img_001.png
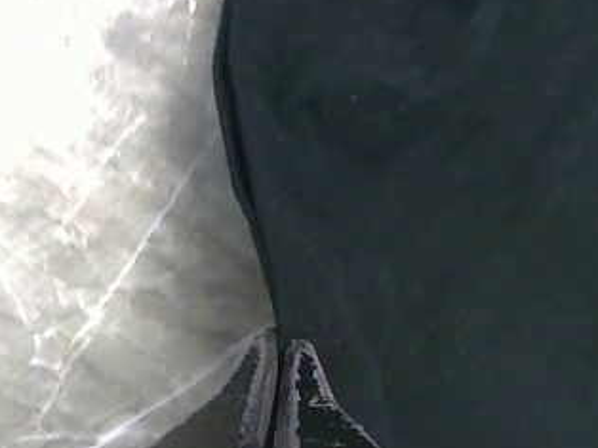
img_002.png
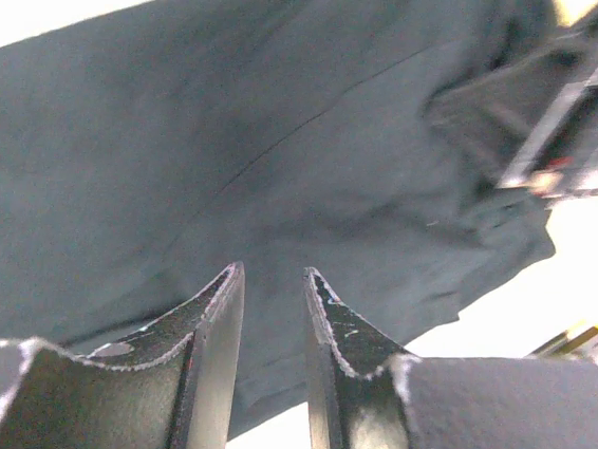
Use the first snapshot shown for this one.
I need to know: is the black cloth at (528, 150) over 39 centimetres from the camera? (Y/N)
N
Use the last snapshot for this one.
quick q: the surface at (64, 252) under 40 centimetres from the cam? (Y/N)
Y
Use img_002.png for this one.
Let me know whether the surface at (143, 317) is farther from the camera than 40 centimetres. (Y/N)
N
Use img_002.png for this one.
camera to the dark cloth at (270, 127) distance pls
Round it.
Seen from the camera, the dark cloth at (270, 127) lies at a depth of 22 centimetres.
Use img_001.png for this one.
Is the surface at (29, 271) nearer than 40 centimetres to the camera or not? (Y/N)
Y
